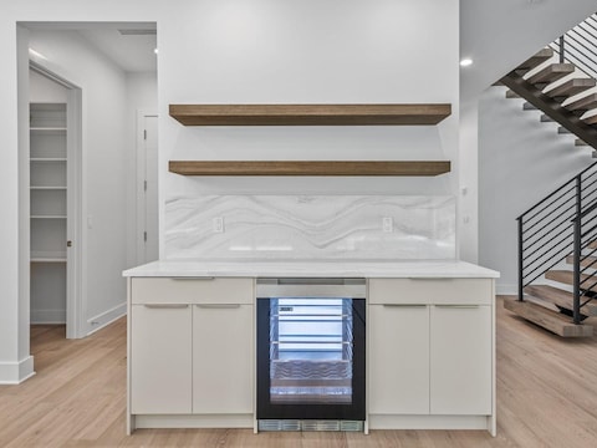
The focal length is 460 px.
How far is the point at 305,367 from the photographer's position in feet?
8.38

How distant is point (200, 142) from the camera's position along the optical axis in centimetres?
312

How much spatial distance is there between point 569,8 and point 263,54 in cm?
228

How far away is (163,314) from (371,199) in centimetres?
149

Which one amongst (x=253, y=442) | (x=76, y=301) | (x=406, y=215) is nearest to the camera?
(x=253, y=442)

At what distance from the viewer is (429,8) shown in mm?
3058

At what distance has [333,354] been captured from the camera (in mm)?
2573

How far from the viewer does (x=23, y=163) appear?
3324 millimetres

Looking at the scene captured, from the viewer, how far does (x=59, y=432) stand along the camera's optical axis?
2542mm

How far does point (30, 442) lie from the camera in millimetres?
2430

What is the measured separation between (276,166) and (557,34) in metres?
2.78

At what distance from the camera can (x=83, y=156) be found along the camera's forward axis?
4.39 m

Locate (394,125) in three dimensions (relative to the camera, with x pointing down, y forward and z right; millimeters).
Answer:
(-660, 3062, 644)

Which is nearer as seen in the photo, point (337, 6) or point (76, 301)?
point (337, 6)

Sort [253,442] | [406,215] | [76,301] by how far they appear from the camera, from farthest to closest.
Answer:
1. [76,301]
2. [406,215]
3. [253,442]

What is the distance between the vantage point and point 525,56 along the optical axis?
4.37 metres

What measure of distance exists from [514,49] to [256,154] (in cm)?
270

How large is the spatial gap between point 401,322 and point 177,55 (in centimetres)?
225

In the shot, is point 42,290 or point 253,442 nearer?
point 253,442

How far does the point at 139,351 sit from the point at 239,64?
193 cm

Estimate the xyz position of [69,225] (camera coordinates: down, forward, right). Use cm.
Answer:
(2, 438, -217)

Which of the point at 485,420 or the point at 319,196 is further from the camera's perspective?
the point at 319,196

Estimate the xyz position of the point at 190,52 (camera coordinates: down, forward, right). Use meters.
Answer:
(-1.15, 3.12, -0.72)
